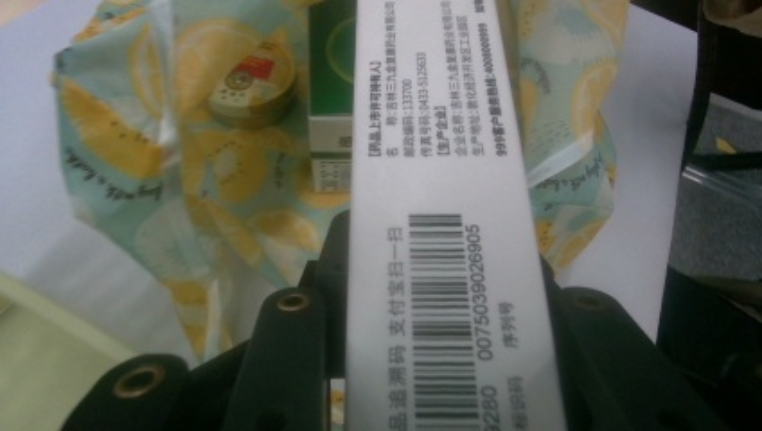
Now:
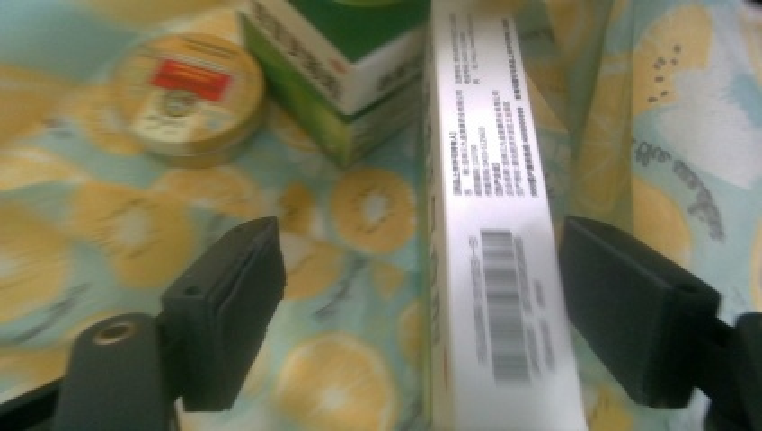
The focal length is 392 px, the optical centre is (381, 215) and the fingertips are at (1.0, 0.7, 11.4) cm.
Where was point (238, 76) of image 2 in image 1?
[278, 61]
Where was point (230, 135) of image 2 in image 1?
[277, 101]
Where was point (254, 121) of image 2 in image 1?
[292, 92]
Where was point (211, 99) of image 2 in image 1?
[261, 78]
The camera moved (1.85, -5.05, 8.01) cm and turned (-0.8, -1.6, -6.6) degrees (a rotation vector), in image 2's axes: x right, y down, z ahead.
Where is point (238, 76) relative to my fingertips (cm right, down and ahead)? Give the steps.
Same point in image 1: (278, 61)
Lens distortion: small
Without the rotation = (278, 61) rotated by (0.8, 1.6, 6.6) degrees = (308, 45)
Parallax in x = 308 - 238 = 70 px
Pixels from centre = 308 - 381 = -73 px
Depth = (focal length × move right - pixels from centre × move ahead) / parallax = (392 × 1.85 - (-73) × 8.01) / 70 = (725.2 - (-584.73)) / 70 = 1309.93 / 70 = 18.7 cm
Right of the camera = (x - centre x) × depth / focal length = (238 - 381) × 18.7 / 392 = -6.8 cm
Down from the camera = (y - centre y) × depth / focal length = (76 - 215) × 18.7 / 392 = -6.6 cm
Offset = (right, down, depth) - fingertips = (-6.8, -6.6, 18.7) - (1.0, 0.7, 11.4) = (-7.8, -7.3, 7.3) cm
Between the fingers? no
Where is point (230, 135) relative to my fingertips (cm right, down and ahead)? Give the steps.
Same point in image 1: (277, 101)
Lens distortion: small
Without the rotation = (277, 101) rotated by (0.8, 1.6, 6.6) degrees = (302, 85)
Parallax in x = 302 - 230 = 72 px
Pixels from centre = 302 - 381 = -79 px
Depth = (focal length × move right - pixels from centre × move ahead) / parallax = (392 × 1.85 - (-79) × 8.01) / 72 = (725.2 - (-632.79)) / 72 = 1357.99 / 72 = 18.9 cm
Right of the camera = (x - centre x) × depth / focal length = (230 - 381) × 18.9 / 392 = -7.3 cm
Down from the camera = (y - centre y) × depth / focal length = (135 - 215) × 18.9 / 392 = -3.9 cm
Offset = (right, down, depth) - fingertips = (-7.3, -3.9, 18.9) - (1.0, 0.7, 11.4) = (-8.3, -4.6, 7.5) cm
Between the fingers? no
